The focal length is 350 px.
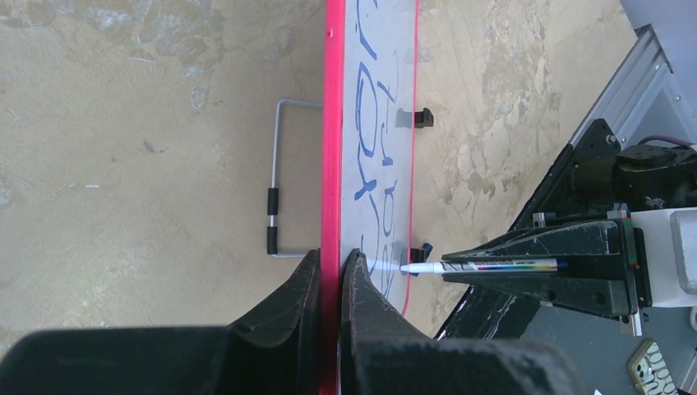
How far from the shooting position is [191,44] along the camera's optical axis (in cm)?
31.2

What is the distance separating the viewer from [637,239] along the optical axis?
220 millimetres

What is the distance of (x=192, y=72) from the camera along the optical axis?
1.027 ft

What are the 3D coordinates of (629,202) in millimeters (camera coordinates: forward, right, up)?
(415, 327, -2)

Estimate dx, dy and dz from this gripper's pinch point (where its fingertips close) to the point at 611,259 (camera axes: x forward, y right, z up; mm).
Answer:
(74, 172, -13)

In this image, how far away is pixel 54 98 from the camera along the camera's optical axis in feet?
0.903

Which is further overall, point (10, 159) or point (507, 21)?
point (507, 21)

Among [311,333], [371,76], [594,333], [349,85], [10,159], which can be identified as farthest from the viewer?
[594,333]

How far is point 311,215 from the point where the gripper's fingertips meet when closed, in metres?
0.217

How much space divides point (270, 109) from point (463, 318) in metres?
0.339

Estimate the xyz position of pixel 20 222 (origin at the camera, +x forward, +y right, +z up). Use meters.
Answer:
(0.270, -0.258, -0.017)

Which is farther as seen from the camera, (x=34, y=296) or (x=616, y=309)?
(x=34, y=296)

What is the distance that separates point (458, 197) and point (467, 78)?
0.147 m

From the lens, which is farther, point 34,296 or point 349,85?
point 34,296

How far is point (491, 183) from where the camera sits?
45.8 cm

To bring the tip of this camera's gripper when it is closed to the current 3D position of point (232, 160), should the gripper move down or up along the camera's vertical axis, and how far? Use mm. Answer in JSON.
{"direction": "up", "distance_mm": 62}

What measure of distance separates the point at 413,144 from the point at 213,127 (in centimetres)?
19.9

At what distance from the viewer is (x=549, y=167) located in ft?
1.642

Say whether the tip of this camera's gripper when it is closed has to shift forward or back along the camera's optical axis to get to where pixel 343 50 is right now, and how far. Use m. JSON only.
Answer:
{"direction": "back", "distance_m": 0.029}

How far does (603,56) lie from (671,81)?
0.177 metres

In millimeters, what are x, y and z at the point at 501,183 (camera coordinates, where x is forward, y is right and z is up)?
(465, 195, 23)

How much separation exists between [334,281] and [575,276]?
0.681ft

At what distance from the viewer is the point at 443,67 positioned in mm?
420

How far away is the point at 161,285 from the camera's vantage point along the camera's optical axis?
1.016ft

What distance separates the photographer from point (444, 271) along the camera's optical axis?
290 mm

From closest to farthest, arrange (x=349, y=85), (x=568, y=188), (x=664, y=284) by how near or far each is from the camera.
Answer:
(x=349, y=85) → (x=664, y=284) → (x=568, y=188)

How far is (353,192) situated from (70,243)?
0.900 ft
